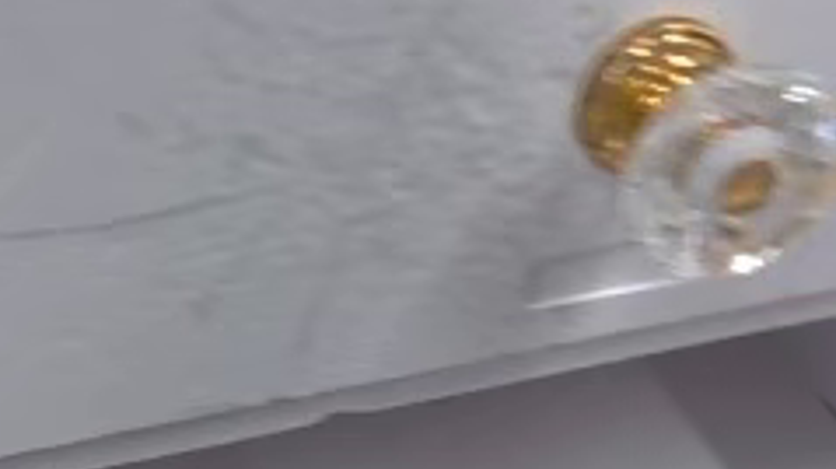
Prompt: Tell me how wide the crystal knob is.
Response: 0.7 in

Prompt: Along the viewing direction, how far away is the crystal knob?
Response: 4.2 in

